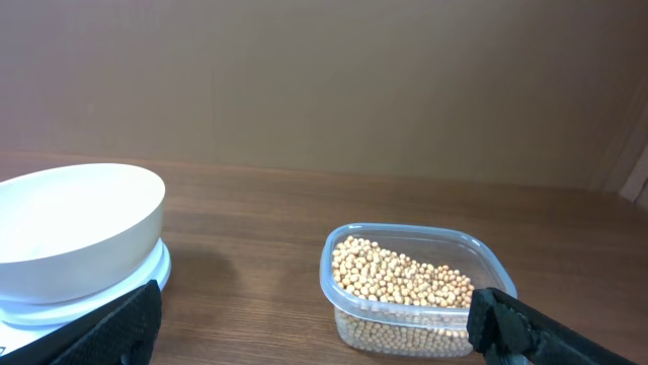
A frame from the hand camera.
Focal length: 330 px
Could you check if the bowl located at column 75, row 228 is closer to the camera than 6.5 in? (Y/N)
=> N.
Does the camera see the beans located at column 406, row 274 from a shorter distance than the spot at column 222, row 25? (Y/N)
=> Y.
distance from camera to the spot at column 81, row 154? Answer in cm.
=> 64.7 cm.
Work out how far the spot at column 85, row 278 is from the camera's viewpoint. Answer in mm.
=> 254 mm.
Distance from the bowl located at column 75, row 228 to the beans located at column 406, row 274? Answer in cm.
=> 35.8 cm.
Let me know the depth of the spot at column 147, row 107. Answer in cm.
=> 60.0 cm.
